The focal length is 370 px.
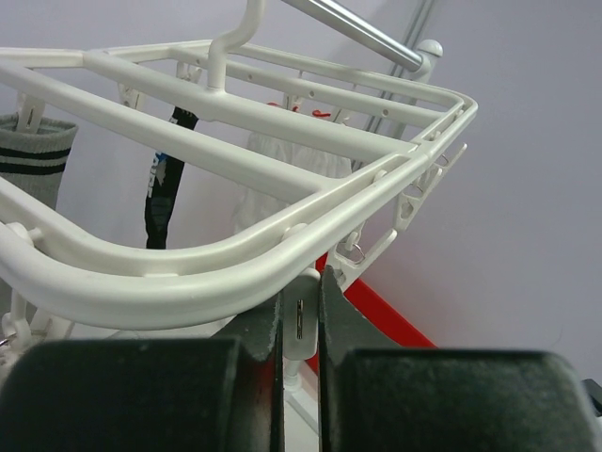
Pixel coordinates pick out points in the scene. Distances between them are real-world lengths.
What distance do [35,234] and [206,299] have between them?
6.1 centimetres

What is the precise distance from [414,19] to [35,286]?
100.5 cm

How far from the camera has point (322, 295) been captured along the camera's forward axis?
11.2 cm

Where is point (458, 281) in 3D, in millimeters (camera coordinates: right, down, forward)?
(357, 124, 860)

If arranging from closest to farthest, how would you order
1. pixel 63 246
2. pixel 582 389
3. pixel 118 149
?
pixel 582 389, pixel 63 246, pixel 118 149

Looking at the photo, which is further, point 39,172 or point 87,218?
point 87,218

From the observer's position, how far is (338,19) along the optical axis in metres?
0.312

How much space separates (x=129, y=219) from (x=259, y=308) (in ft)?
2.223

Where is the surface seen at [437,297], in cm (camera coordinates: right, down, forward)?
(32.1, 16.8, 89.6)

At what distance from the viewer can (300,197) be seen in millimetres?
162

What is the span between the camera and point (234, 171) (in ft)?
0.563

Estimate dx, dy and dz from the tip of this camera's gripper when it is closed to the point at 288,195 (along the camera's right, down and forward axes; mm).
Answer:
(-6, -33, 14)

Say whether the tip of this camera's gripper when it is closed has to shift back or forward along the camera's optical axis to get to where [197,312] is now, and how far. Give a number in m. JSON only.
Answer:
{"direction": "back", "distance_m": 0.061}

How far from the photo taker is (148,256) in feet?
0.318

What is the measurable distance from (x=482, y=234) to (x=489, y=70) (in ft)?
1.167

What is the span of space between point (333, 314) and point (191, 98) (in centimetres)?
21.6

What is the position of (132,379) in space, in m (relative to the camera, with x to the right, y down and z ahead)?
(-0.016, 0.014, 0.033)

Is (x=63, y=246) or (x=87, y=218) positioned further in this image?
(x=87, y=218)

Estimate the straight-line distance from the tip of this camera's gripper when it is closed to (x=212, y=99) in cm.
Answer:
16.1

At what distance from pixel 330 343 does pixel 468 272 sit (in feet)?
2.809

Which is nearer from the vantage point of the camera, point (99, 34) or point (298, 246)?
point (298, 246)

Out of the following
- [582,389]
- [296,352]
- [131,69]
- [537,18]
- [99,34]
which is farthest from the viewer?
[537,18]

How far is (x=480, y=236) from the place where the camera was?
82.1 centimetres

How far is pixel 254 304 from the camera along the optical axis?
0.100 m

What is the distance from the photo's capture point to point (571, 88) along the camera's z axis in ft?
2.263

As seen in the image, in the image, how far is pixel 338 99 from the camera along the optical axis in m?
0.326

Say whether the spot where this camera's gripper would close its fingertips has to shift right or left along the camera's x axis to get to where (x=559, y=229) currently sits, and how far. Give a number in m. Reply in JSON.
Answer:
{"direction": "right", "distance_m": 0.499}
